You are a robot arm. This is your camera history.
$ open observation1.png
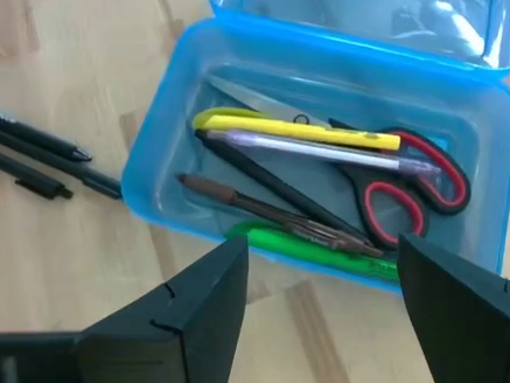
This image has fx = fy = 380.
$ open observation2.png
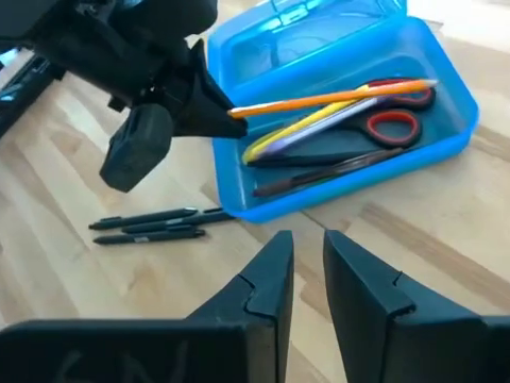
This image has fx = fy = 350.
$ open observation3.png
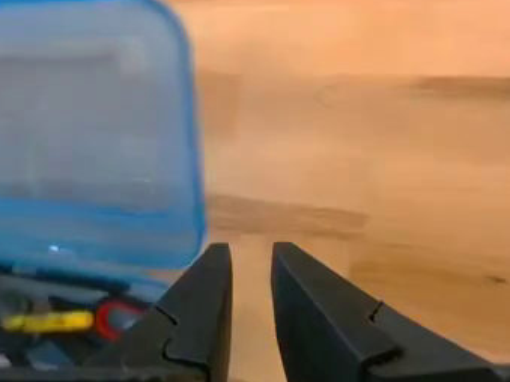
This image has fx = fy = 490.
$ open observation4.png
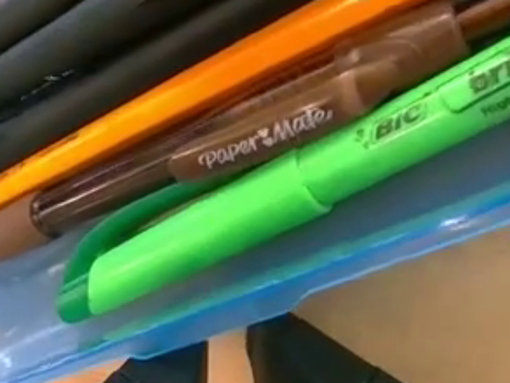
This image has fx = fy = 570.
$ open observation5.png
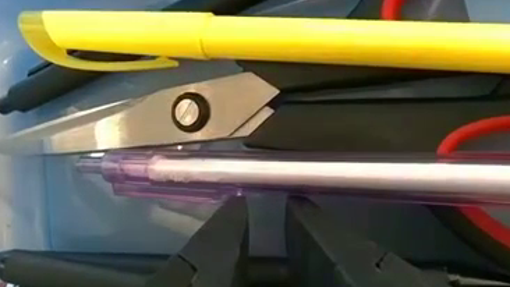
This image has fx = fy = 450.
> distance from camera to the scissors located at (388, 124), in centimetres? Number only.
10.9
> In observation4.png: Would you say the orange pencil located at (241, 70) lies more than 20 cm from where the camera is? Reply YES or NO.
NO
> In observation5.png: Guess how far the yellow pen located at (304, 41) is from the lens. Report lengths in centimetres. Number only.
10.7
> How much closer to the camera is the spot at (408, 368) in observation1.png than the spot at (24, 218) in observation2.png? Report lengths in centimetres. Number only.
26.8
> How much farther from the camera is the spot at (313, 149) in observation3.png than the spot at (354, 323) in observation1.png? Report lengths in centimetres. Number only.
5.2
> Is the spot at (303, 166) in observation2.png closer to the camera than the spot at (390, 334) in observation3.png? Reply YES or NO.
NO
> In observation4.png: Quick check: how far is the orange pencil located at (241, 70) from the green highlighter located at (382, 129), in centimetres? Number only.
2.3
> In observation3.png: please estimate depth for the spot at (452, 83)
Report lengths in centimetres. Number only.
25.6
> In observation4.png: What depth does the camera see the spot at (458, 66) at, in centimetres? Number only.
7.9
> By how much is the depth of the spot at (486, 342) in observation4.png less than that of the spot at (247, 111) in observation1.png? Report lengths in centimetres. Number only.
16.5
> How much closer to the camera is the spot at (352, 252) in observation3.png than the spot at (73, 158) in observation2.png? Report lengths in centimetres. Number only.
22.9
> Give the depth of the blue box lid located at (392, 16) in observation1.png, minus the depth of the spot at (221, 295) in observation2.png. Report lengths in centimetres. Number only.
20.8
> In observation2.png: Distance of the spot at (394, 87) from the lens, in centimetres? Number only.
29.3
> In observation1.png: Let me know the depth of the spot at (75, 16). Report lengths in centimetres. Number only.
31.2
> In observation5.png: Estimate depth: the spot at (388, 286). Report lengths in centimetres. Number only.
6.5
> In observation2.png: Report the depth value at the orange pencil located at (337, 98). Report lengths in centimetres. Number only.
29.5
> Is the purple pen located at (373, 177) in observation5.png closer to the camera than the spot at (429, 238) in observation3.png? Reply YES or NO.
YES
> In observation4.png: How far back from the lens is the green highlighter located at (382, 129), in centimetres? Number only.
8.1
